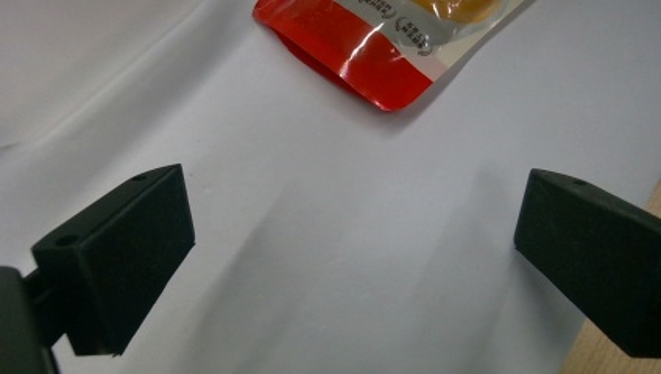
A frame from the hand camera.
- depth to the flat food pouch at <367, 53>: 121mm.
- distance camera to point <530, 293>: 97mm.
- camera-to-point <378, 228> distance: 112mm.
